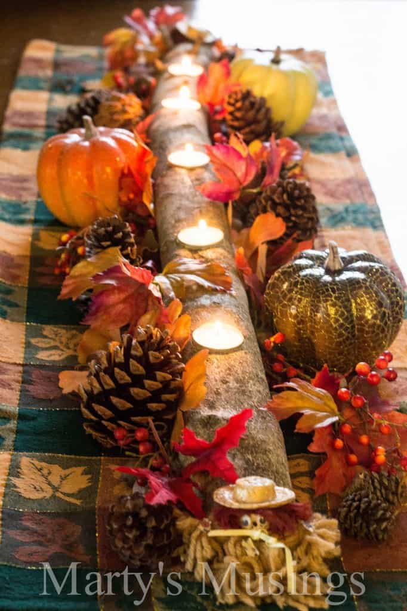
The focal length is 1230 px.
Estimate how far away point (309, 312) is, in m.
0.945
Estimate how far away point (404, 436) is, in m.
0.932
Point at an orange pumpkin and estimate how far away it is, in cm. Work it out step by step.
Position in the image: (84, 172)
Edge pixels: (52, 213), (117, 129)
Span in the image = √((117 − 52)² + (213 − 129)²) = 106 px
Real span ≈ 10.0 cm
Depth = focal length × real span ÷ span in the image = 1230 × 10.0 ÷ 106 = 116.0 cm
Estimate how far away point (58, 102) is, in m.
1.553
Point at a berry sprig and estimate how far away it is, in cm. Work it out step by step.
Position in the image: (367, 418)
Edge pixels: (367, 363), (370, 468)
Span in the image = √((370 − 367)² + (468 − 363)²) = 105 px
Real span ≈ 7.7 cm
Depth = focal length × real span ÷ span in the image = 1230 × 7.7 ÷ 105 = 90.2 cm
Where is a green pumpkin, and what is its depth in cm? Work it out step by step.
Position in the image: (334, 308)
Edge pixels: (264, 303), (403, 311)
Span in the image = √((403 − 264)² + (311 − 303)²) = 139 px
Real span ≈ 10.7 cm
Depth = focal length × real span ÷ span in the image = 1230 × 10.7 ÷ 139 = 94.7 cm
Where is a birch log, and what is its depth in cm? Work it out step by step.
Position in the image: (204, 307)
Edge pixels: (168, 56), (256, 472)
Span in the image = √((256 − 168)² + (472 − 56)²) = 425 px
Real span ≈ 33.4 cm
Depth = focal length × real span ÷ span in the image = 1230 × 33.4 ÷ 425 = 96.7 cm
